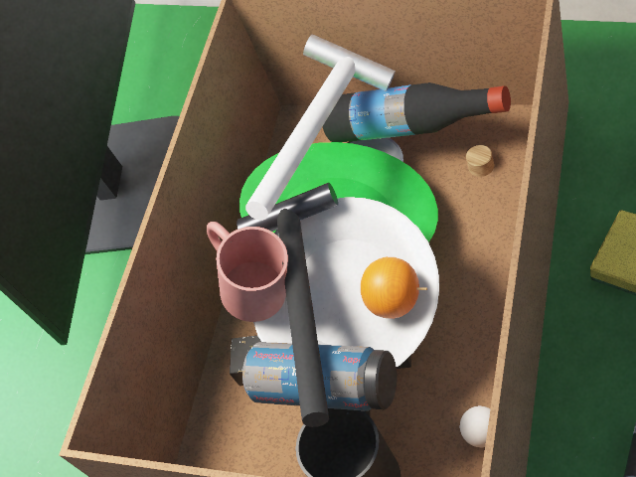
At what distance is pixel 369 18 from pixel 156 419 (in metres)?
0.535

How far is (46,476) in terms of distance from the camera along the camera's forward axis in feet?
3.814

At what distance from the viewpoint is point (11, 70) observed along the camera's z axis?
1.109 meters

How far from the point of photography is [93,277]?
4.280ft

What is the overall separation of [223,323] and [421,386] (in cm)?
26.7

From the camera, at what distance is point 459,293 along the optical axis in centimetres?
113.9

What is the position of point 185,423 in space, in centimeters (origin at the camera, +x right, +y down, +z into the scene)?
(-15.5, 21.7, 114.1)

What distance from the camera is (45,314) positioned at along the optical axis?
1123 mm

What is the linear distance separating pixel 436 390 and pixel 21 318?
22.59 inches

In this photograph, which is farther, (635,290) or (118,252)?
(118,252)

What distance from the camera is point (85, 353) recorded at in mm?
1242

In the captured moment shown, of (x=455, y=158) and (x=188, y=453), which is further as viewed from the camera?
(x=455, y=158)

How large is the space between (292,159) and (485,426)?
34.2cm

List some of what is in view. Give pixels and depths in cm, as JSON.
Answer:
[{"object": "mug", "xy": [249, 268], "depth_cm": 106.2}, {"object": "cylinder", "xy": [480, 160], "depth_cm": 120.0}]

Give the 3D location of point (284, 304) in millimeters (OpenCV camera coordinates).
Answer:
(-36, 72, 1059)

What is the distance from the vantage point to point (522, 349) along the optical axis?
0.943 m

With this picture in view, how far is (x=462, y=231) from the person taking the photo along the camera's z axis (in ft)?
3.880

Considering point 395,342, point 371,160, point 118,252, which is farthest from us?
point 118,252
